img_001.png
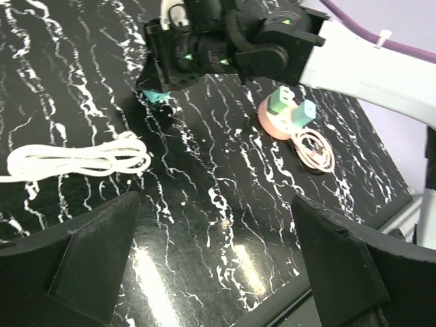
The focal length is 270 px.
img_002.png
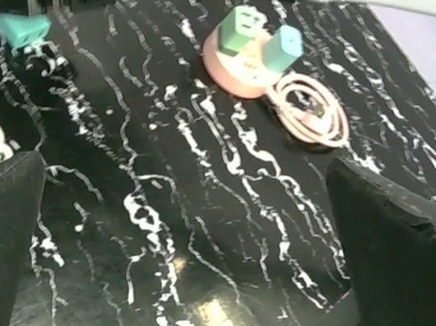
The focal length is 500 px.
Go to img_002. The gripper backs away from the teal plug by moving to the right.
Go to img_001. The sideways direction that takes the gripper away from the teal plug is left.
